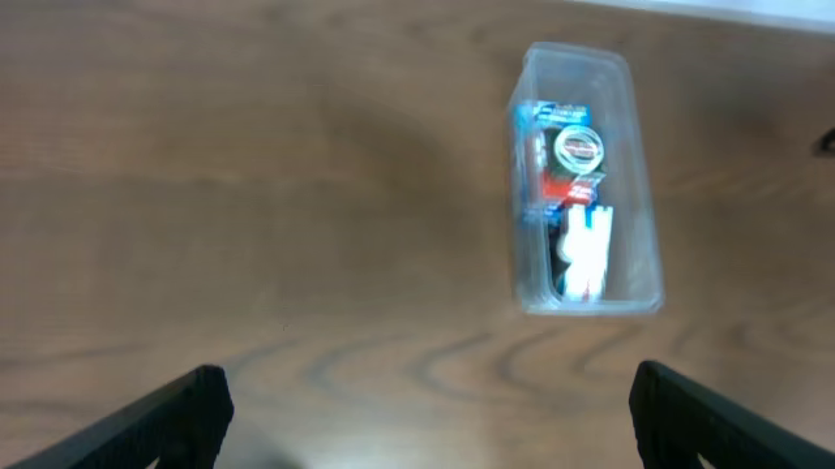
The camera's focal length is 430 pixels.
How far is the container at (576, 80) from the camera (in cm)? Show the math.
Actual size: about 15.4 cm
Edges: (512, 182), (646, 176)
Size in pixels = sqrt((646 - 512)^2 + (182 - 176)^2) = 134 px
Depth = focal length * actual size / size in pixels = 430 * 15.4 / 134 = 49.4 cm
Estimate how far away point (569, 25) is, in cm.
67.3
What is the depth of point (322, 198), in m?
0.510
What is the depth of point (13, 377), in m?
0.399
